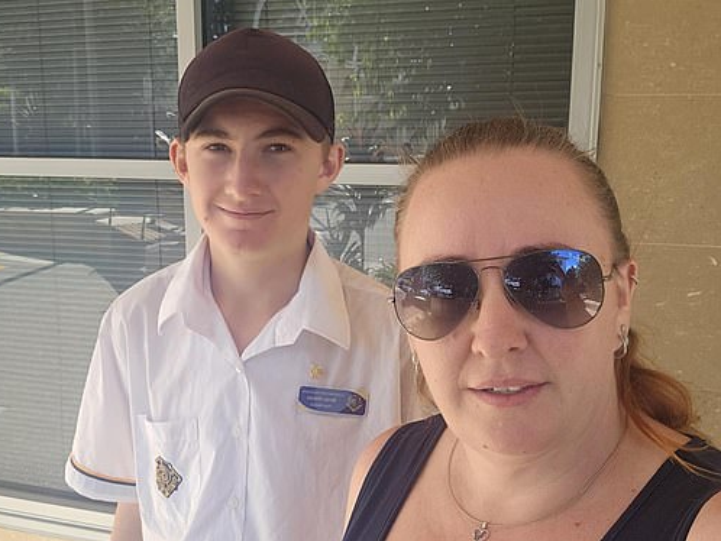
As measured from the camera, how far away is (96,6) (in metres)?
2.48

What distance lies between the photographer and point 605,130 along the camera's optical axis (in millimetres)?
1937

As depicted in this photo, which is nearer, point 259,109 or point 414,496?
point 414,496

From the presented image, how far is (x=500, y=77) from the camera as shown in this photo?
2149 mm

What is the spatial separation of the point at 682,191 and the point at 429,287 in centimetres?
127

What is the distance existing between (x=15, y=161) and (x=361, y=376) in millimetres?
1851

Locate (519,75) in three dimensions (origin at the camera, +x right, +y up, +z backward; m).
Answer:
(0.45, 0.56, -2.13)

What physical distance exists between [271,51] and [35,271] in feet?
6.00

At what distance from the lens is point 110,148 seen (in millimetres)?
2536

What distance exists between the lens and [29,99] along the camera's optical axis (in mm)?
2601

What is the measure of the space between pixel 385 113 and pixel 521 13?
48 centimetres

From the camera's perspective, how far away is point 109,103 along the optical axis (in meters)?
2.51

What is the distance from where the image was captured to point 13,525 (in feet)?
9.14

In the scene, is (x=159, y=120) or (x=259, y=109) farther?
(x=159, y=120)

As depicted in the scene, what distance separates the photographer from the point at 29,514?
281cm

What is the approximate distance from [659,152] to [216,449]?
1333 millimetres

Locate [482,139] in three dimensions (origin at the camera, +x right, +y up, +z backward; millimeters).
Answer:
(157, 168, -955)

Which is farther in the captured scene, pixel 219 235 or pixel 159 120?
pixel 159 120

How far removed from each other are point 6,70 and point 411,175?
213 cm

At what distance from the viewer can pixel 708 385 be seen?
1.96 metres

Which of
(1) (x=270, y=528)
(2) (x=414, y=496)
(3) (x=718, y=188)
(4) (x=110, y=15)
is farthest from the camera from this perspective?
(4) (x=110, y=15)

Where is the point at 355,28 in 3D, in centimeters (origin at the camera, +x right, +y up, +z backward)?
(-2, 74, -226)

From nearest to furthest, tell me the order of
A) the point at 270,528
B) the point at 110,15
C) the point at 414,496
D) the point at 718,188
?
the point at 414,496, the point at 270,528, the point at 718,188, the point at 110,15
